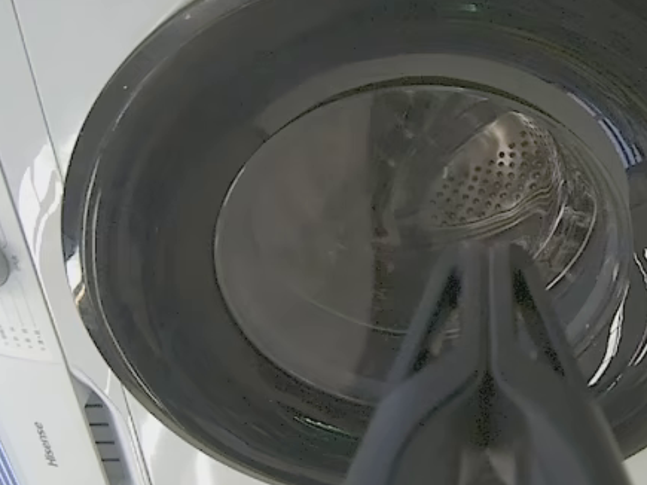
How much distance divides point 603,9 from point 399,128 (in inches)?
7.16

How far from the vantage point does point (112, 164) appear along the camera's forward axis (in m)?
0.449

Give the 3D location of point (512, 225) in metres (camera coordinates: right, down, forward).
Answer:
(0.139, -0.012, 0.545)

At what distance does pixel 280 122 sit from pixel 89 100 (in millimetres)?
113

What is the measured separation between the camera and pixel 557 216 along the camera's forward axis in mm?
533

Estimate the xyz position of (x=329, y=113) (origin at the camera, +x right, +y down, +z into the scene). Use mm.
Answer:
(3, -83, 480)

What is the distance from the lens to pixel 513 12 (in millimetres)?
356

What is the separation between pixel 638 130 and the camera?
0.398 m

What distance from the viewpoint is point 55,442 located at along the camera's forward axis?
65.1cm

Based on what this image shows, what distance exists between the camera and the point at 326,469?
605 mm

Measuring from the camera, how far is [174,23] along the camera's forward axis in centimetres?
38.8

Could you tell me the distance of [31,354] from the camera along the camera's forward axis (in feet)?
1.954

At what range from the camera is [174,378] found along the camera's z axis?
558 millimetres

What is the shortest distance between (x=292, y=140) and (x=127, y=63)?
11.9cm

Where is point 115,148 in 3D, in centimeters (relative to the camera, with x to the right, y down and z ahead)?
(-11.6, -5.4, 44.2)

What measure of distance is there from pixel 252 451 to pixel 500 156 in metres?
0.286

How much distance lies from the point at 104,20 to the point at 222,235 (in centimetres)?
16.2
